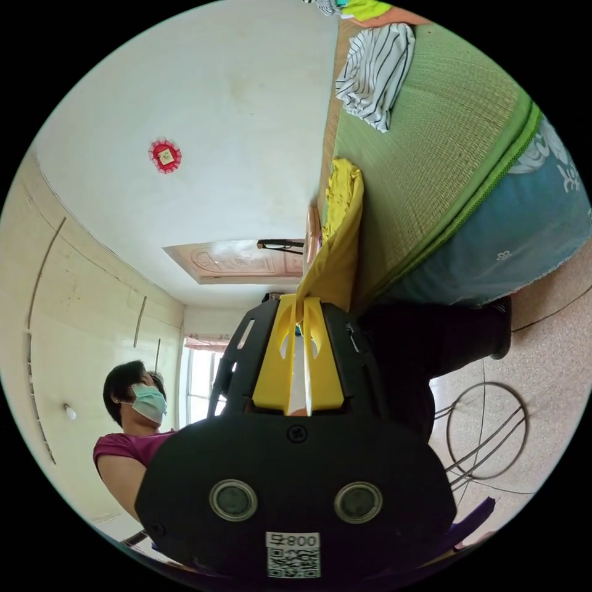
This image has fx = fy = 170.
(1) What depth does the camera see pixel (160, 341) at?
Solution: It's 2664 millimeters away.
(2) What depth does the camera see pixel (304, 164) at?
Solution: It's 907 millimeters away.
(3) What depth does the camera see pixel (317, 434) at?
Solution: It's 44 millimeters away.
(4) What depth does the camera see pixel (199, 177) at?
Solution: It's 927 millimeters away.
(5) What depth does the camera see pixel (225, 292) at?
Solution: It's 2850 millimeters away.
